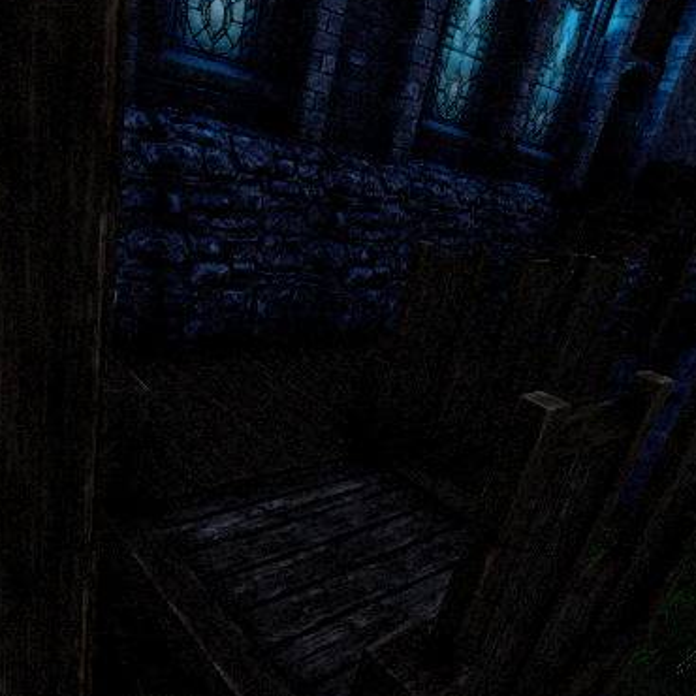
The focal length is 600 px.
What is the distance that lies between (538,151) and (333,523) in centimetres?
1145

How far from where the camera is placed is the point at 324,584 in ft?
14.4

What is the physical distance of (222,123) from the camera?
8.73m

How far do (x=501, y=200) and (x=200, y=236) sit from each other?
275 inches

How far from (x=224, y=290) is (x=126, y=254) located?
1520mm

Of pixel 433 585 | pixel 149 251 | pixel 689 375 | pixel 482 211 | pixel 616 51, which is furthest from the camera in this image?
pixel 689 375

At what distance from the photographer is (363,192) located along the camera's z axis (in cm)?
1014

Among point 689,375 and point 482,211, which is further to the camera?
point 689,375

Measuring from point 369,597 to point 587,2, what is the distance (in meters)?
13.3

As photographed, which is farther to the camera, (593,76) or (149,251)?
(593,76)

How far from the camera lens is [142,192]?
7.60 m

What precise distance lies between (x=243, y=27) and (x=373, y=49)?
7.77ft

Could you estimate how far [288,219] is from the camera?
9276 mm

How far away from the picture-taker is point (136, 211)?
25.1 feet

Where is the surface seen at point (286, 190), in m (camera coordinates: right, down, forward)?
(-0.96, -2.23, 9.09)

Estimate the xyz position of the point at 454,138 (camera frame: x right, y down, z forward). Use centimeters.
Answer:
(183, -374, 1186)

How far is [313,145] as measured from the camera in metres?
9.80

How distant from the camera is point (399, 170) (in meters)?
10.8

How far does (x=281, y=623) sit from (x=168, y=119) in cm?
653

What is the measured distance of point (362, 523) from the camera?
530cm

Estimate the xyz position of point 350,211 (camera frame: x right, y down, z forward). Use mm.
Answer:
(-36, -2120, 10073)

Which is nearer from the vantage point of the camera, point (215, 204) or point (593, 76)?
point (215, 204)

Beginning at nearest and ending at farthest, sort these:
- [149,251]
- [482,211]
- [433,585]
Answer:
[433,585]
[149,251]
[482,211]
